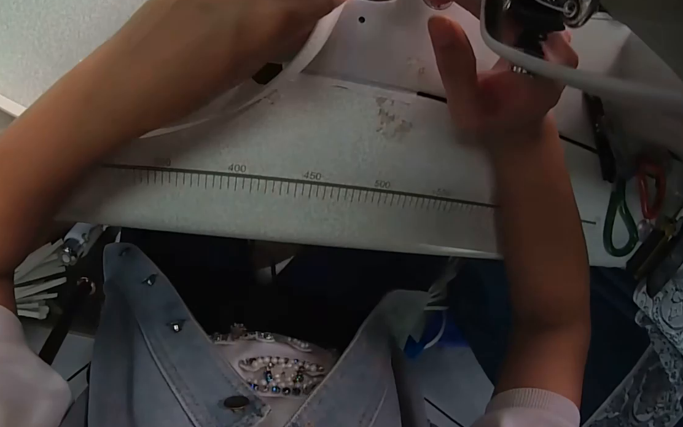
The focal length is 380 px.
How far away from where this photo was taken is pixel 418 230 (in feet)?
0.945

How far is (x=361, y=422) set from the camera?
21.8 cm

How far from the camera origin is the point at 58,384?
0.573ft

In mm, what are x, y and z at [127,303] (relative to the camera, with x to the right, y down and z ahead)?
(-202, 86, 309)

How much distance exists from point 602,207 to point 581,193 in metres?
0.038

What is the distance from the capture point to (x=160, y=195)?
0.235 m

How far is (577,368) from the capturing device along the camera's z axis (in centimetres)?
26.1

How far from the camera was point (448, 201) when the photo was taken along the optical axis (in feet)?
0.923

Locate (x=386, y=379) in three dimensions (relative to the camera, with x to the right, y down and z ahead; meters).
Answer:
(0.036, 0.127, 0.269)

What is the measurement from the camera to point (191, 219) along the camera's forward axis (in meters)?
0.246

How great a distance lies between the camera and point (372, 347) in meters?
0.286

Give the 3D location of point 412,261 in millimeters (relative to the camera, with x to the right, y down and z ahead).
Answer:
(101, 66, 522)

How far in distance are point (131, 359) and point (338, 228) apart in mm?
193

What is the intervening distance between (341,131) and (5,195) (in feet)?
0.709

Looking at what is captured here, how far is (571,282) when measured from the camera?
9.83 inches
